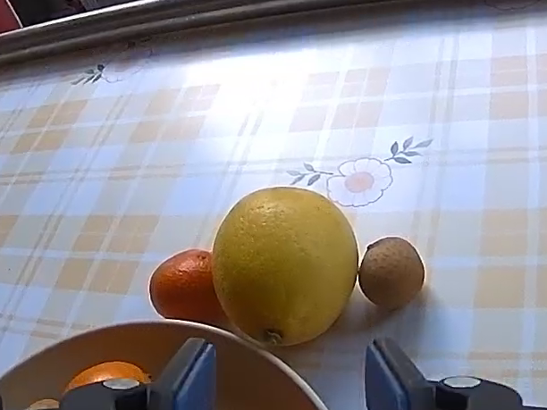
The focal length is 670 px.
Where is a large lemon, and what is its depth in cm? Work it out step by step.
Position in the image: (285, 246)
Opposite edges: (285, 187), (285, 345)
Apparent size = 345 - 187 = 158 px
Physical size ≈ 5.8 cm
Depth = focal length * physical size / apparent size = 670 * 5.8 / 158 = 24.6 cm
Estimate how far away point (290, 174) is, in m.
0.325
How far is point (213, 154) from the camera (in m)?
0.356
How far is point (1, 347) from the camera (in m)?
0.311
